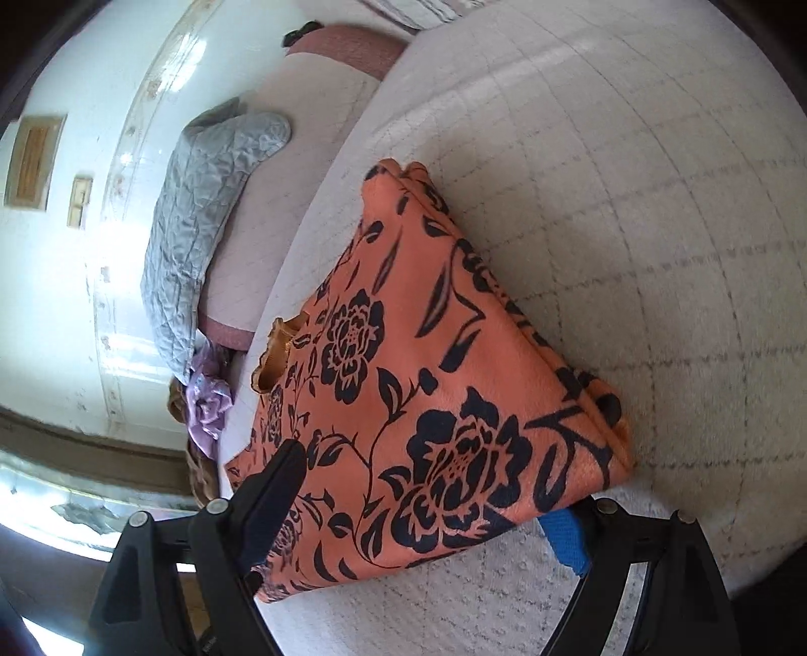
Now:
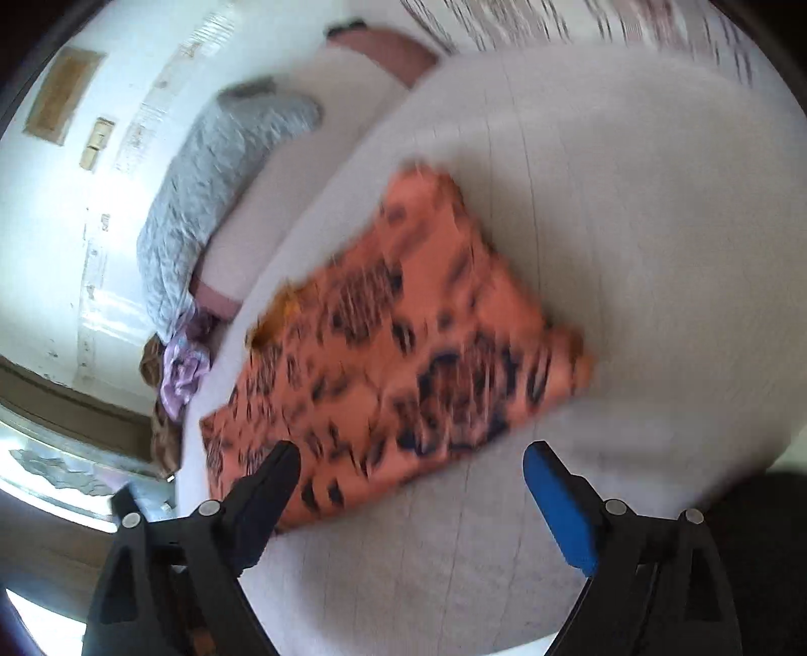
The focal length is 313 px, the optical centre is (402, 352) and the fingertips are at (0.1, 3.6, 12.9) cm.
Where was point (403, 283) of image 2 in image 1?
[385, 322]
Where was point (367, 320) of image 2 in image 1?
[353, 368]
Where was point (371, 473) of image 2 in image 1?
[373, 555]
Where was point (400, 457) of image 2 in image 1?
[398, 546]
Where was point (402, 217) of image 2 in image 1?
[378, 232]
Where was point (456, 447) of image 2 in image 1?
[454, 545]
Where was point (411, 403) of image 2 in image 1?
[403, 484]
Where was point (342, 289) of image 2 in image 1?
[328, 326]
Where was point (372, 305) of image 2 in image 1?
[357, 348]
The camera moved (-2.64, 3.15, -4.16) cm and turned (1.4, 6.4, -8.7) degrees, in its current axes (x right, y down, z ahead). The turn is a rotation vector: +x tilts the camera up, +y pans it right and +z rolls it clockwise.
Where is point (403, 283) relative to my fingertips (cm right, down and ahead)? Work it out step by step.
Match in image 1: (385, 322)
Lens distortion: small
Without the rotation = (385, 322) rotated by (-1.4, -6.4, 8.7) degrees = (354, 324)
Shift in x = 354 - 403 = -49 px
Pixels from centre = 354 - 402 = -48 px
Depth = (focal length · move right - pixels from centre · move ahead) / shift = (313 · (-2.64) - (-48) · (-4.16)) / (-49) = (-826.32 - 199.68) / (-49) = -1026 / (-49) = 20.9 cm
Right of the camera = (x - centre x) · depth / focal length = (403 - 402) · 20.9 / 313 = 0.1 cm
Down from the camera = (y - centre y) · depth / focal length = (283 - 352) · 20.9 / 313 = -4.6 cm
From the fingertips = (right, down, depth) - fingertips = (0.1, -4.6, 20.9) - (0.1, 3.6, 12.9) = (0.0, -8.2, 8.0) cm
Is that point where the fingertips would close? no
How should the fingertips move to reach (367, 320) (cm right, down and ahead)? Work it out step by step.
Match in image 1: (353, 368)
Lens distortion: small
Without the rotation = (353, 368) rotated by (-1.4, -6.4, 8.7) degrees = (314, 366)
Shift in x = 314 - 367 = -53 px
Pixels from centre = 314 - 402 = -88 px
Depth = (focal length · move right - pixels from centre · move ahead) / shift = (313 · (-2.64) - (-88) · (-4.16)) / (-53) = (-826.32 - 366.08) / (-53) = -1192.4 / (-53) = 22.5 cm
Right of the camera = (x - centre x) · depth / focal length = (367 - 402) · 22.5 / 313 = -2.5 cm
Down from the camera = (y - centre y) · depth / focal length = (320 - 352) · 22.5 / 313 = -2.3 cm
From the fingertips = (right, down, depth) - fingertips = (-2.5, -2.3, 22.5) - (0.1, 3.6, 12.9) = (-2.6, -5.9, 9.6) cm
Is that point where the fingertips would close? no
